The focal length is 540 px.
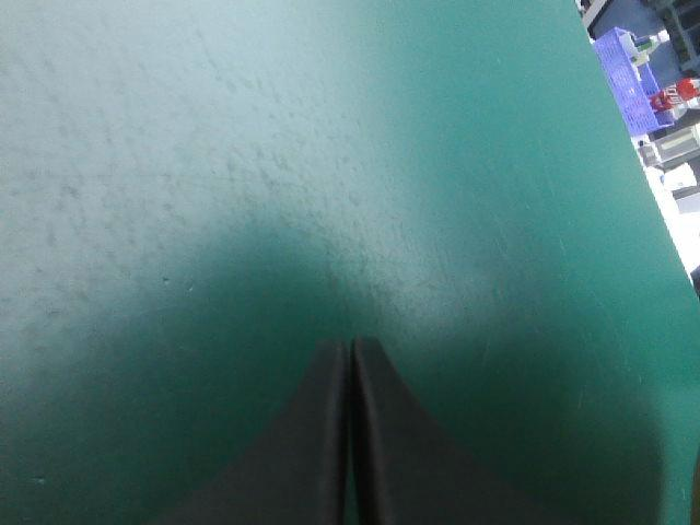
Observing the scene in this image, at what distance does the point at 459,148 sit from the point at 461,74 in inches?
3.26

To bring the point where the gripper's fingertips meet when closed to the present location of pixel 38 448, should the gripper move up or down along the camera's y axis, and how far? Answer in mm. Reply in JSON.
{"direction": "down", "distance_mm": 35}

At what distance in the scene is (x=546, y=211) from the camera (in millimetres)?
474

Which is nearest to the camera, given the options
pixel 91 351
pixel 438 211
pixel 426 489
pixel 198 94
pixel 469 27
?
pixel 426 489

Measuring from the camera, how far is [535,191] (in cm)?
47.4

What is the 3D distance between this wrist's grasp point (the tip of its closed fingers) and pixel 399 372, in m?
0.174

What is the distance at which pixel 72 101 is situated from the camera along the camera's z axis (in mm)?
218

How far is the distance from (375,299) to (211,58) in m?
0.152

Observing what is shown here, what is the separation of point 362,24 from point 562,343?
0.910 feet

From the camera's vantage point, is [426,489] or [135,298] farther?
[135,298]

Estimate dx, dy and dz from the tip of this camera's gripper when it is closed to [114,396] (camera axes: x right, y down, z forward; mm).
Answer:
(-82, 25, 70)

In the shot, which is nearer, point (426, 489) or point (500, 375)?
point (426, 489)

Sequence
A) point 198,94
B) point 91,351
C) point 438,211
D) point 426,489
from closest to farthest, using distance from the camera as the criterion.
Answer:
point 426,489 < point 91,351 < point 198,94 < point 438,211

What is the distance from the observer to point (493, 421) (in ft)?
1.057

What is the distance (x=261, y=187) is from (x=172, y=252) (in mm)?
62

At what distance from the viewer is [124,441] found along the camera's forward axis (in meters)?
0.187

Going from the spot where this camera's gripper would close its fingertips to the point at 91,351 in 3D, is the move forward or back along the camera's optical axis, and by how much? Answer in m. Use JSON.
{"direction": "forward", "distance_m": 0.070}

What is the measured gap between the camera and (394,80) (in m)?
0.387

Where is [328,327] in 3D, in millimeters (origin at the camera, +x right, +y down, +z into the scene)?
(-8, 45, 266)

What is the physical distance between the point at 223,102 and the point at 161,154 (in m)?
0.051

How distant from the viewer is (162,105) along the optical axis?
24.7 centimetres

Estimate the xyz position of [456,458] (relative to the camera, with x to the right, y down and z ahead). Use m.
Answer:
(0.015, 0.030, 0.073)

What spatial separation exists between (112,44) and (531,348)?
1.034ft

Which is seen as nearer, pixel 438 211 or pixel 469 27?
pixel 438 211

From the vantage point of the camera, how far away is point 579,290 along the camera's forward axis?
0.460m

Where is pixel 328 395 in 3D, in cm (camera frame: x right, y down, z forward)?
(-0.3, 2.7, 9.1)

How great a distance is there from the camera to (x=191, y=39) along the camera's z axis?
27.2 centimetres
